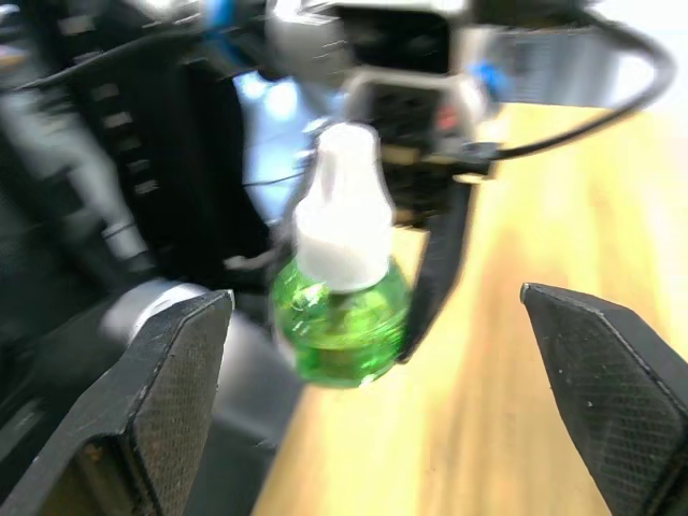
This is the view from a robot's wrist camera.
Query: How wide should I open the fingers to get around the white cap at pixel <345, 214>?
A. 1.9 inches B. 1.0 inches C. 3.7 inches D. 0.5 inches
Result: B. 1.0 inches
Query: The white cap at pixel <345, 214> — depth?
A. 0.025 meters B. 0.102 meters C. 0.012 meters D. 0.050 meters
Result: B. 0.102 meters
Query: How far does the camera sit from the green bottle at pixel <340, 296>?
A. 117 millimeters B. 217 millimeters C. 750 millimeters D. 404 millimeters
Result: A. 117 millimeters
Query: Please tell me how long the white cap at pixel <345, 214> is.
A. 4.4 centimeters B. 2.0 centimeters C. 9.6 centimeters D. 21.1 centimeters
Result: A. 4.4 centimeters
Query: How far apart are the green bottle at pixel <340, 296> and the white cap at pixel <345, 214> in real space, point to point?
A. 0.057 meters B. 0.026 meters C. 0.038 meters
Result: B. 0.026 meters
